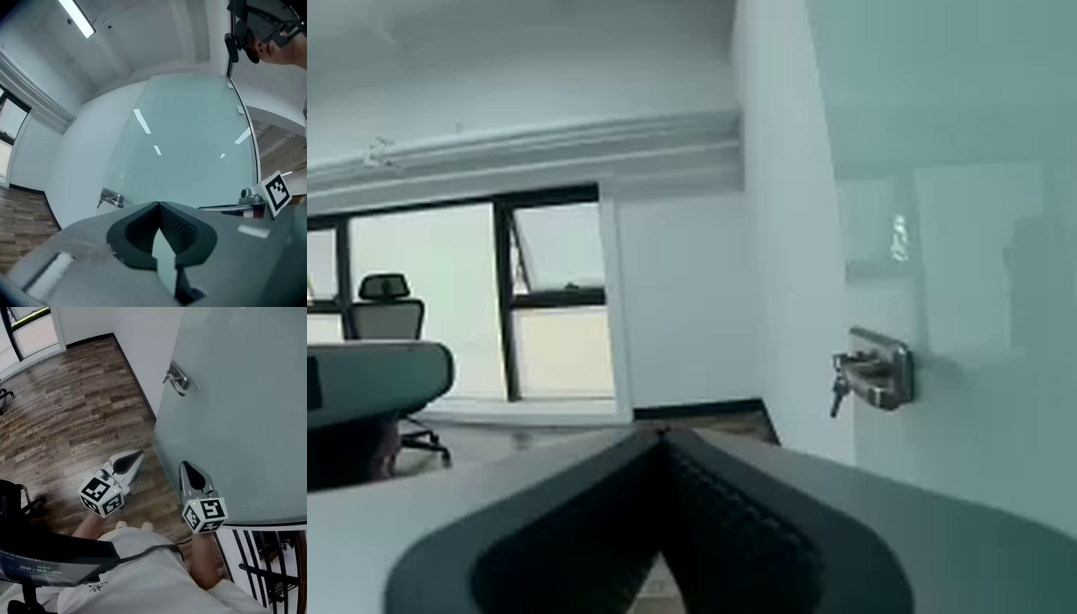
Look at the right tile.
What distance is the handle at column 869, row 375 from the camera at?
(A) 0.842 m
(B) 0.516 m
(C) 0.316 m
(B) 0.516 m
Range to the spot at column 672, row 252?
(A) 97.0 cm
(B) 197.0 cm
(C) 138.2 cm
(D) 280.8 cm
(D) 280.8 cm
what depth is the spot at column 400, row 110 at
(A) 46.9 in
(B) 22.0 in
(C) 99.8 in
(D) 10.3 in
(C) 99.8 in
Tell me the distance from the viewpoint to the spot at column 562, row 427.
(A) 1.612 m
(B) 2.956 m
(B) 2.956 m
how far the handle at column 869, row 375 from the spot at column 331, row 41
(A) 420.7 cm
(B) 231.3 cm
(A) 420.7 cm
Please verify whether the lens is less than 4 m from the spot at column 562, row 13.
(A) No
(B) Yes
(B) Yes
